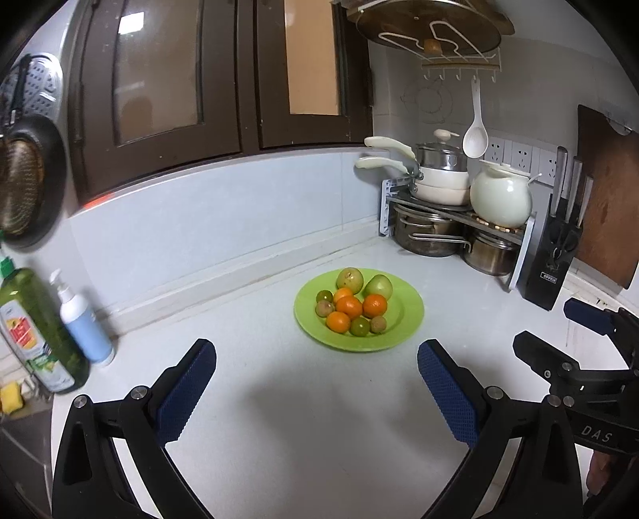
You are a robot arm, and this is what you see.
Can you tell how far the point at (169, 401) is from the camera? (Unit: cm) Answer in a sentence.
It's roughly 6.6 cm from the lens.
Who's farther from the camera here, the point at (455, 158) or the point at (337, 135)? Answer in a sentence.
The farther one is the point at (337, 135).
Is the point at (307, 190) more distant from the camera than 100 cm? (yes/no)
no
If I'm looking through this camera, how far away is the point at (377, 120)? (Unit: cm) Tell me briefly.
60.9 cm from the camera.
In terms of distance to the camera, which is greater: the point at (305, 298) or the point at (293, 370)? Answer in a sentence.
My answer is the point at (305, 298).
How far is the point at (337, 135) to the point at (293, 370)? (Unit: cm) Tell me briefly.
Roughly 56.4 cm in a straight line.
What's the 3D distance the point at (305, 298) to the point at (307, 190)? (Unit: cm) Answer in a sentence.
The distance is about 24.4 cm.
